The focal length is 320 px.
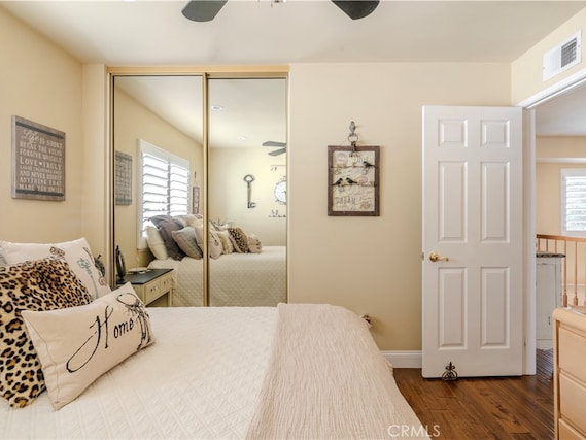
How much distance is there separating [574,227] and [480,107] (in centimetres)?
441

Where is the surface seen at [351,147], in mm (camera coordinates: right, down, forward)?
(503, -616, 2688)

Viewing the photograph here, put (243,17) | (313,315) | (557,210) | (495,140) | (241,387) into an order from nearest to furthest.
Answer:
(241,387)
(313,315)
(243,17)
(495,140)
(557,210)

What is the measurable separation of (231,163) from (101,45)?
4.24 feet

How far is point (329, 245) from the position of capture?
274 centimetres

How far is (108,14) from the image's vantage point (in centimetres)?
209

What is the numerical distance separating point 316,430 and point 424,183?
214cm

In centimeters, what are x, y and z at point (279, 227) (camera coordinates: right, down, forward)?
(-12, 6, 280)

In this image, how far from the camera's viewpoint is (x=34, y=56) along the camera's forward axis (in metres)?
2.29

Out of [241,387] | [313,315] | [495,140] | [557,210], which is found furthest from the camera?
[557,210]

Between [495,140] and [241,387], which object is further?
[495,140]

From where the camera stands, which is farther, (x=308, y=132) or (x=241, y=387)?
(x=308, y=132)

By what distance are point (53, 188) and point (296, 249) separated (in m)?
1.92

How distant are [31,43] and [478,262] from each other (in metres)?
3.68

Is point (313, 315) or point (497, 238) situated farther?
point (497, 238)

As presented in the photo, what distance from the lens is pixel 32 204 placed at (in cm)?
228

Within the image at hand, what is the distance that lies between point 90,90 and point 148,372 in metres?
2.65

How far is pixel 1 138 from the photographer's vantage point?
6.67ft

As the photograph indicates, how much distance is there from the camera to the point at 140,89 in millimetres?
2851

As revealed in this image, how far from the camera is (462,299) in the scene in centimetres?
253

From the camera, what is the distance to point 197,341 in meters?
1.45

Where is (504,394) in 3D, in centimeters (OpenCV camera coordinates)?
(156, 129, 230)

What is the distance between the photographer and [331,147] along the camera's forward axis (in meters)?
2.70
